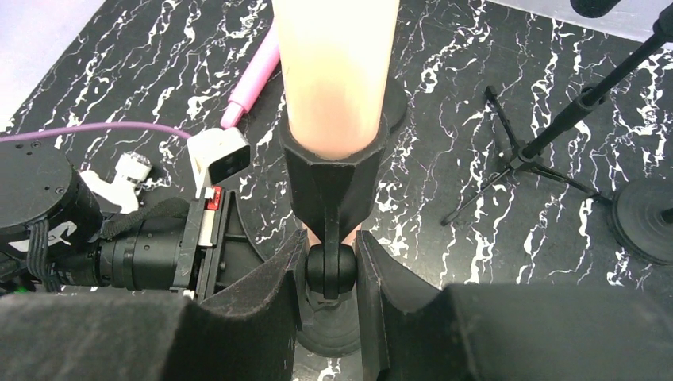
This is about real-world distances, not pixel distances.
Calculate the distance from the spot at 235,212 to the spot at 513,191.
~356 millimeters

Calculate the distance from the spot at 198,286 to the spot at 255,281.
~174 millimeters

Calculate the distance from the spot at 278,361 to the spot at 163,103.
~535 millimeters

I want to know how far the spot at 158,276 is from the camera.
~245 millimeters

